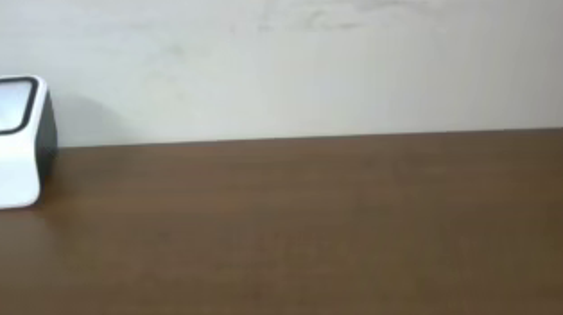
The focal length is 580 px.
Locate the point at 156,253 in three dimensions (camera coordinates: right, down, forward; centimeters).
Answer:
(-9.7, 7.4, 44.0)

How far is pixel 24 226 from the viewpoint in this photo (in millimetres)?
480

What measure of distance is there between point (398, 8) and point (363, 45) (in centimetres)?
4.7

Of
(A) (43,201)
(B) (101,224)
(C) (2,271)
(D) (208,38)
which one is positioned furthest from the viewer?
(D) (208,38)

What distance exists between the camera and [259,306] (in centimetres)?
38.1

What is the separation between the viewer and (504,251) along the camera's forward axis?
439 millimetres

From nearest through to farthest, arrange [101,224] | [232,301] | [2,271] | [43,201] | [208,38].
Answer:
[232,301] → [2,271] → [101,224] → [43,201] → [208,38]

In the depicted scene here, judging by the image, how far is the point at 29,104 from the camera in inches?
20.93

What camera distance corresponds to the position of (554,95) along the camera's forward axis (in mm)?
634

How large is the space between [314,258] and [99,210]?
202 millimetres

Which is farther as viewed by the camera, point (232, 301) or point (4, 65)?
point (4, 65)

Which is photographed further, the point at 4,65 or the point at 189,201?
the point at 4,65

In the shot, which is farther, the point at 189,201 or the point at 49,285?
the point at 189,201

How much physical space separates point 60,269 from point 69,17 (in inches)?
10.95

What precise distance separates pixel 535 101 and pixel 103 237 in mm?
455

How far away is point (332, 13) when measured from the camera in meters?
0.587

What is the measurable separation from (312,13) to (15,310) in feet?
1.264

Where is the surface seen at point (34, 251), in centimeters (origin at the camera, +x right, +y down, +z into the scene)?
(-19.8, 7.5, 44.4)

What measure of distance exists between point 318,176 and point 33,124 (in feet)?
0.876

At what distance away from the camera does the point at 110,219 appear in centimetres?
49.1

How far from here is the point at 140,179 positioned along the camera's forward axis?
0.556 metres

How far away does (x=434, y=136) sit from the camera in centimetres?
63.3

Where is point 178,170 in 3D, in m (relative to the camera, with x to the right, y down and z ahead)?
(-0.104, 0.014, 0.575)
